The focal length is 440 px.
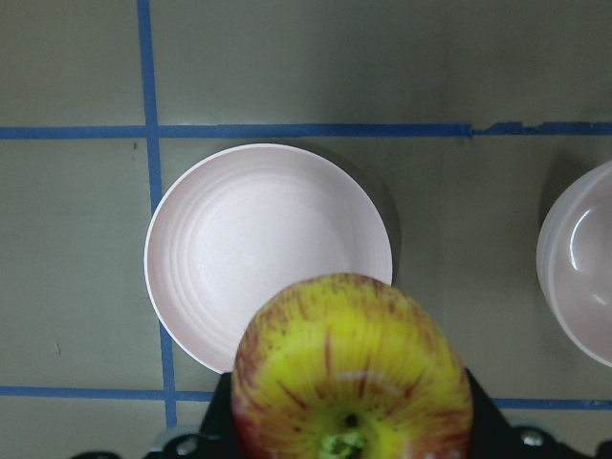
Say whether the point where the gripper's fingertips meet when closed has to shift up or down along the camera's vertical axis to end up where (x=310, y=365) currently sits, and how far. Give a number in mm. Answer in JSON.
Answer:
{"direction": "up", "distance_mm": 22}

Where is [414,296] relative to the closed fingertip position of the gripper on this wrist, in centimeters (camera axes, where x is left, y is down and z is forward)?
(-7.8, 0.0, 21.9)

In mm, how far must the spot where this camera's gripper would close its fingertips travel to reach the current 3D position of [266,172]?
228

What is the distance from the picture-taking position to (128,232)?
1.257 ft

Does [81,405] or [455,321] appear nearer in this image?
[455,321]

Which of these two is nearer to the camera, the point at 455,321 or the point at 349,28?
the point at 349,28

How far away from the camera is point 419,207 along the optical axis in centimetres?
36.5

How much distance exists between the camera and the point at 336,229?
36.7 centimetres

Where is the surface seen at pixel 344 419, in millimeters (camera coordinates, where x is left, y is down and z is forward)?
(-9, 52, 122)

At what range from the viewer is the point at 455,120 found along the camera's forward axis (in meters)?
0.350

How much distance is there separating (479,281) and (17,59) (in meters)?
0.424

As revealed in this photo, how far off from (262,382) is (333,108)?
272 millimetres

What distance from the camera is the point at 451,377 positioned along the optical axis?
124 millimetres

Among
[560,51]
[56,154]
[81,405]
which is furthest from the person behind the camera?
[81,405]

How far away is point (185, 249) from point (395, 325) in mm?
283

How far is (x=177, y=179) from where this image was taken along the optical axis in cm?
37.2

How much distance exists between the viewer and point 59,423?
1.392 feet

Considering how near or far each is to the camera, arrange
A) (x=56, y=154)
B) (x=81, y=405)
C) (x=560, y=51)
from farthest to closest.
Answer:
(x=81, y=405) > (x=56, y=154) > (x=560, y=51)

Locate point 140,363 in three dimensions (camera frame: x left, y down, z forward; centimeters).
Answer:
(15.7, 12.5, 40.7)

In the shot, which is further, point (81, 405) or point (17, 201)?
point (81, 405)

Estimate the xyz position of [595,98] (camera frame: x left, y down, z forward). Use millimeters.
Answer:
(-220, -101, 341)

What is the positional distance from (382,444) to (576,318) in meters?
0.291

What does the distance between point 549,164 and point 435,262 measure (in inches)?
4.66

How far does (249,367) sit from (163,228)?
0.257 metres

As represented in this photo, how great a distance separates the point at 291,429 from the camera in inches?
4.68

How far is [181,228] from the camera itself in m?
0.368

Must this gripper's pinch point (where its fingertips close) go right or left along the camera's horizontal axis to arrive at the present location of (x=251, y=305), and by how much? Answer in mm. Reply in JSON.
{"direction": "left", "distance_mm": 63}
